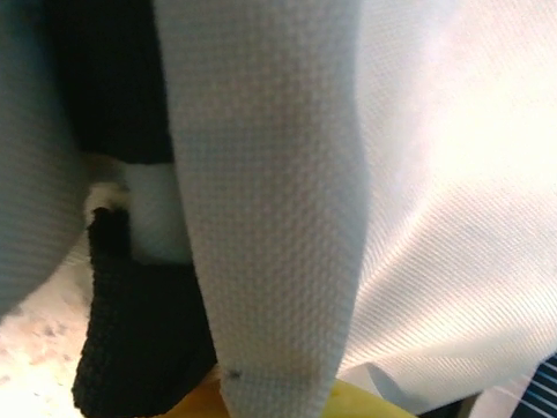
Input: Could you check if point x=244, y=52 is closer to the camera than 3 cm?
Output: No.
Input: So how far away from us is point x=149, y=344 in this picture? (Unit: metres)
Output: Depth: 0.070 m.
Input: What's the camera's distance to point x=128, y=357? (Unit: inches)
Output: Roughly 2.7 in from the viewpoint.
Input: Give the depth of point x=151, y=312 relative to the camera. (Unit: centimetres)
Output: 7.0 cm.
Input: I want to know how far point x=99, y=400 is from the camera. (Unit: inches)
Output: Maybe 2.7 in.
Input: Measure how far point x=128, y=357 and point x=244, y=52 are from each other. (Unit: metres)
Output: I'd say 0.050 m.
